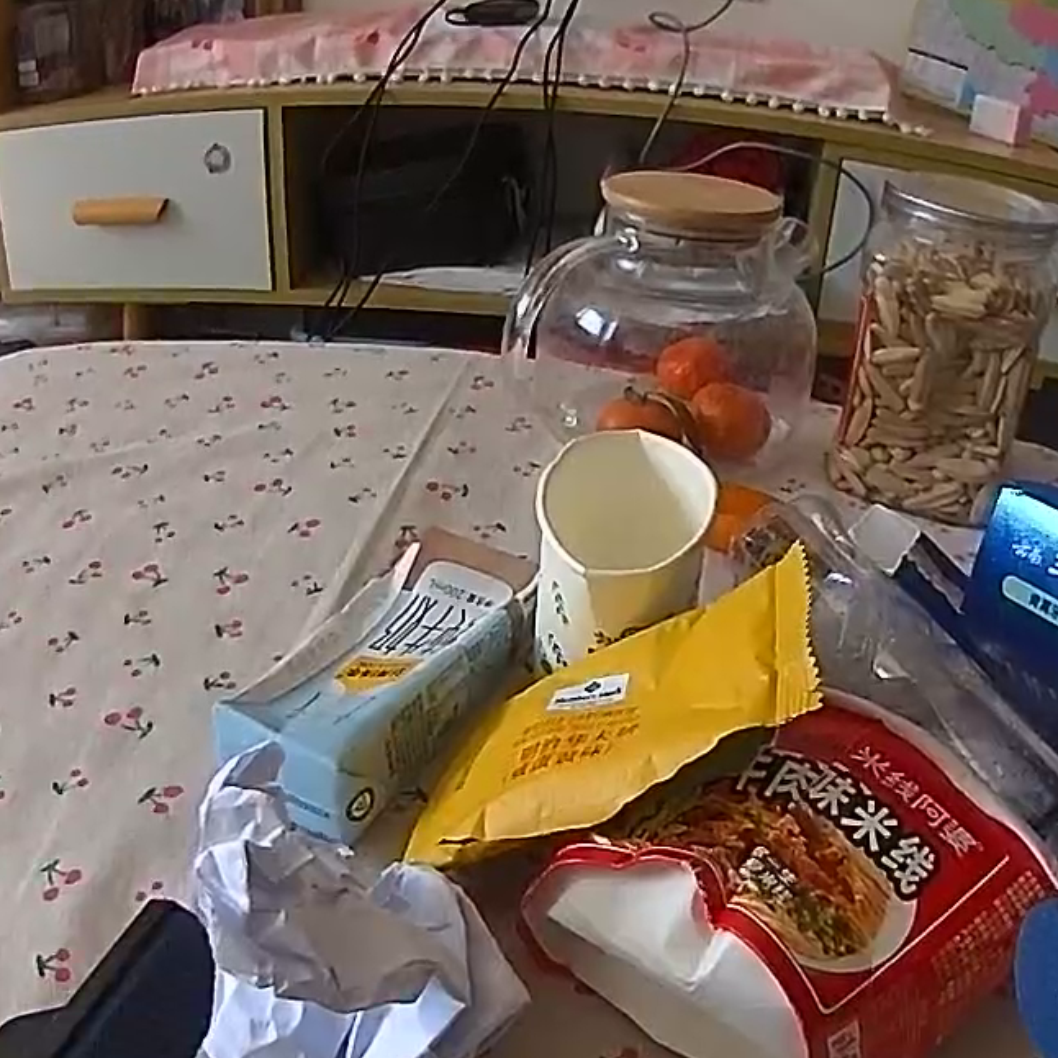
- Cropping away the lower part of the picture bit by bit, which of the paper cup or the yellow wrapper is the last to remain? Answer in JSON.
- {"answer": "the paper cup"}
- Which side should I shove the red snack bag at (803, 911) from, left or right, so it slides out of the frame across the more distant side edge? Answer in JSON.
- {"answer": "right"}
